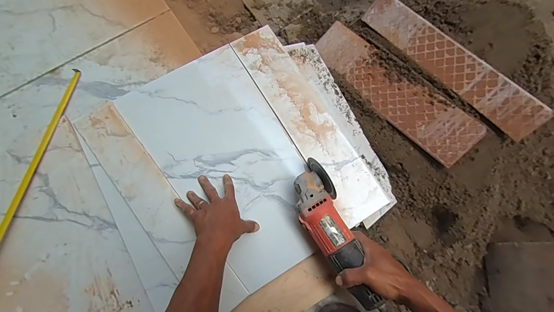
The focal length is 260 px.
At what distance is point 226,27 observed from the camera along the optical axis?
2.695 ft

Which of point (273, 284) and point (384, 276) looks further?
point (273, 284)

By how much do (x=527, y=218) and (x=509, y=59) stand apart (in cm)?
47.3

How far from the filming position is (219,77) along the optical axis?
0.602 m

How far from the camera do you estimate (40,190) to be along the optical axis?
55.0 centimetres

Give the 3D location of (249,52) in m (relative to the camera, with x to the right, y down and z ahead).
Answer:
(-0.066, -0.248, 0.625)

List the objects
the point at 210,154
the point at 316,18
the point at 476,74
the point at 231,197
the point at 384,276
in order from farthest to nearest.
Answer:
the point at 316,18, the point at 476,74, the point at 210,154, the point at 231,197, the point at 384,276

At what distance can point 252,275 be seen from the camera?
0.506 meters

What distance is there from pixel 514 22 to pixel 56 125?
3.572ft

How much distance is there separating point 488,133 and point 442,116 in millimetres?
106

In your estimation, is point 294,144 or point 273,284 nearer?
point 273,284

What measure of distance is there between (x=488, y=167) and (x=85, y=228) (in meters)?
0.916

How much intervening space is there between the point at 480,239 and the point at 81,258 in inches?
36.06

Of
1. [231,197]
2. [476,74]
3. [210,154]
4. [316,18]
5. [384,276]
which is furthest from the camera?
[316,18]

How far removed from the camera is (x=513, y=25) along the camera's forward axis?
0.622m

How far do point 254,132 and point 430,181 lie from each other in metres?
0.470

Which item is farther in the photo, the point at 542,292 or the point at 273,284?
the point at 542,292

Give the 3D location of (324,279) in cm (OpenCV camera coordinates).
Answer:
(9.2, 24.0, 51.3)

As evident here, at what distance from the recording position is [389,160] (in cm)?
71.4

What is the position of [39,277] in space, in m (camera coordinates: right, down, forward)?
(-0.468, 0.240, 0.511)

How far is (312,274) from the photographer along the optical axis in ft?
1.689

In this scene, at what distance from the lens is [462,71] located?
647 millimetres

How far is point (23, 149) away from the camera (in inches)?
22.70
